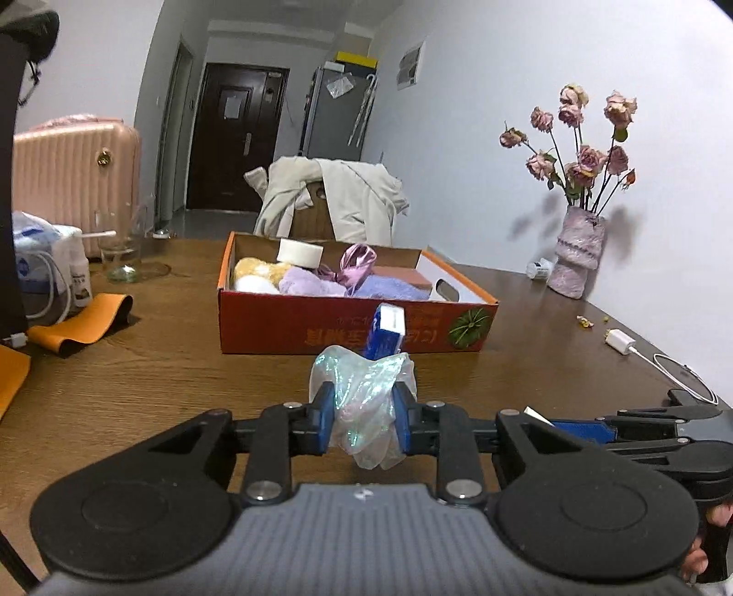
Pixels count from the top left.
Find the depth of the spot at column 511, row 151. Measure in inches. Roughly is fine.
about 46 inches
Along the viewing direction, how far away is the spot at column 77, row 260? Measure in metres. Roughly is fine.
about 0.31 metres
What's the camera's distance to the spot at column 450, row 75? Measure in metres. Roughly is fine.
about 1.54 metres
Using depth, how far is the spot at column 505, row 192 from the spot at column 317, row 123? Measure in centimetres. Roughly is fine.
about 219 centimetres
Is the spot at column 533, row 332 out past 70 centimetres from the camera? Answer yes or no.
no
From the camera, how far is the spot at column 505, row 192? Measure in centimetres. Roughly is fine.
about 120 centimetres
